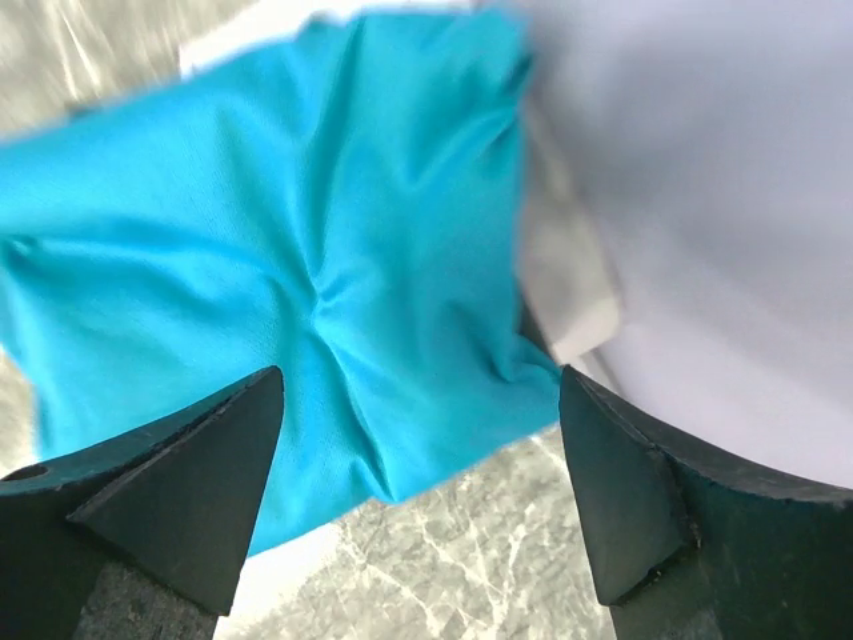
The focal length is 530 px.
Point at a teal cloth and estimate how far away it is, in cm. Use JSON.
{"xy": [303, 207], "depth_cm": 18.9}
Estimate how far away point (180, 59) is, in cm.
28.2
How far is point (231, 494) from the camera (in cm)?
11.3
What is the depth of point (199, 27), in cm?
28.3
